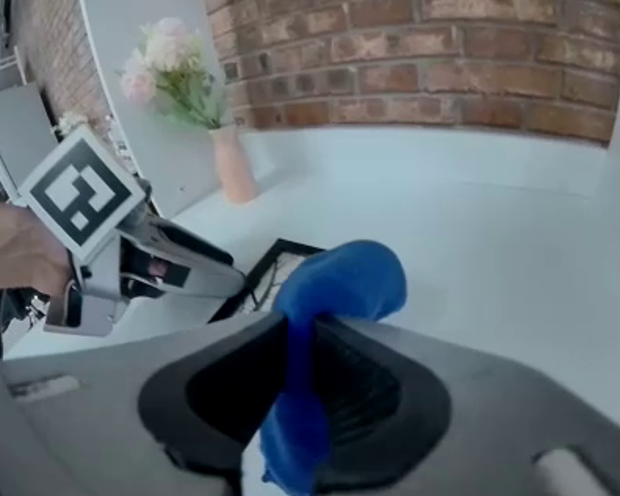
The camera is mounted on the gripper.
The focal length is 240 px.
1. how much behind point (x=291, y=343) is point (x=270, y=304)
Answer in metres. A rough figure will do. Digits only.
0.11
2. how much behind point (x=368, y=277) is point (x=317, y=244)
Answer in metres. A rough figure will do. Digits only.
0.16
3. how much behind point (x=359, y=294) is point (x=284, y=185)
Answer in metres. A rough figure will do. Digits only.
0.29
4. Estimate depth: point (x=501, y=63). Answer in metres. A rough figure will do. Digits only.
0.24
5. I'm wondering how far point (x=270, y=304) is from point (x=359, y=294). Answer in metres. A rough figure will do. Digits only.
0.12
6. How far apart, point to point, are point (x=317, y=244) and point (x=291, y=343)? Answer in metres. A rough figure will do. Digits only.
0.18
